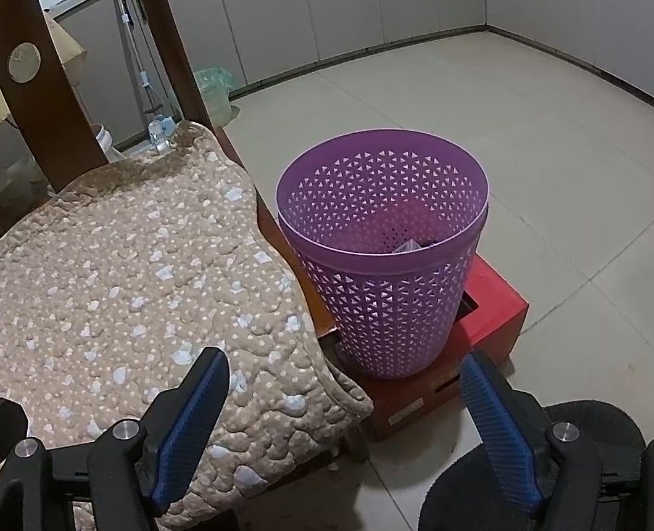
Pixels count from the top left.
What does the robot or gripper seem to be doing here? Possibly reaching toward a wastebasket
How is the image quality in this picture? The picture is fairly sharp and evenly lit, with soft shadows on the floor.
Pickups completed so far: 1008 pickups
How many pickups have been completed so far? 1008 pickups
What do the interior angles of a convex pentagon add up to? The interior angles of a convex pentagon add up to 540 degrees.
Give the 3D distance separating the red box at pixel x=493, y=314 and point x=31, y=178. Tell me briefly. The distance of the red box at pixel x=493, y=314 from point x=31, y=178 is about 121.6 cm.
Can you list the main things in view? Purple basket, red box, patterned quilted cloth, wooden chair, tiled floor, black and blue gripper fingers
